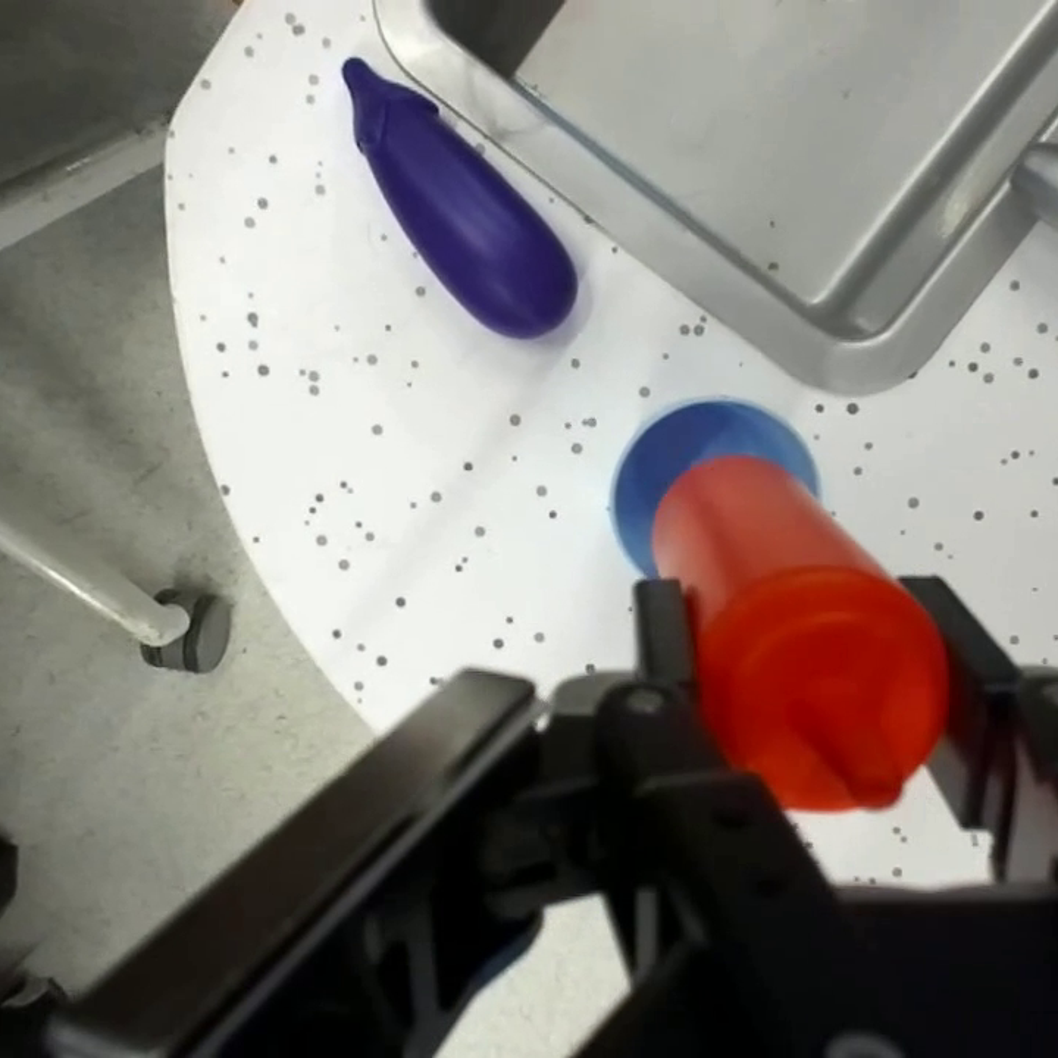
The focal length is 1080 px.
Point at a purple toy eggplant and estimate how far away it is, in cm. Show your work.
Location: (479, 232)
Endpoints: (353, 106), (560, 322)
Apparent size = sqrt((560 - 353)^2 + (322 - 106)^2) = 299 px
Actual size ≈ 7.6 cm
Depth = focal length * actual size / apparent size = 1080 * 7.6 / 299 = 27.5 cm
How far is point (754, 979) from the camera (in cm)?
7.5
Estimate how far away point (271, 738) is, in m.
0.907
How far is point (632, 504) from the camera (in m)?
0.241
